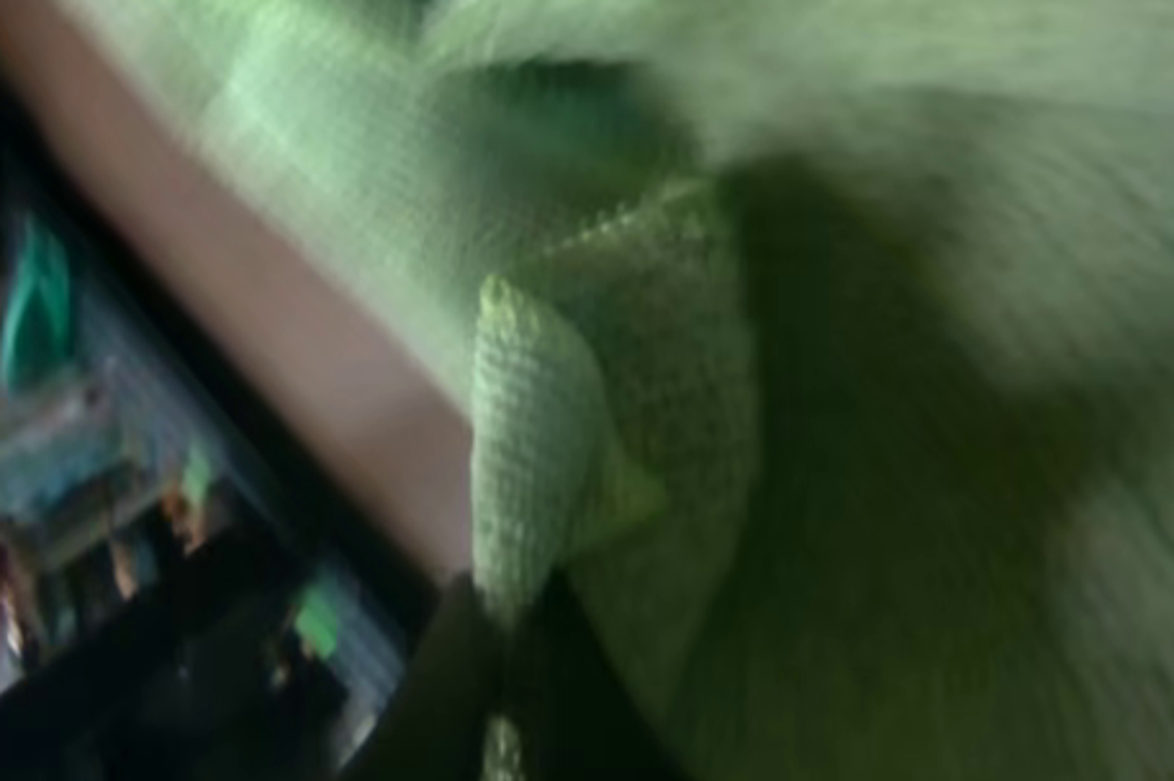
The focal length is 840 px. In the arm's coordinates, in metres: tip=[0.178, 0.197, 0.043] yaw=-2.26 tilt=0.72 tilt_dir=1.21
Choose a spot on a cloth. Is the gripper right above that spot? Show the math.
Cloth: at (887, 378)
Spot straight below the gripper: (679, 429)
Error right in the picture ≈ 0.021 m
Error up in the picture ≈ 0.009 m
Picture right, in the arm's axes = (cos(yaw), sin(yaw)) = (cos(-2.26), sin(-2.26)) = (-0.636, -0.772)
Picture up, in the arm's axes = (-sin(yaw), cos(yaw)) = (0.772, -0.636)
Move = error right · picture right + error up · picture up = 0.021 · (-0.636, -0.772) + 0.009 · (0.772, -0.636) = (-0.006, -0.022) m
Target = tip + move = (0.178, 0.197) + (-0.006, -0.022) = (0.172, 0.175) m
Length of the move = √((-0.006)² + (-0.022)²) = 0.023 m
Lined up (within 0.02 m)? 0.023 ≥ 0.02, so no
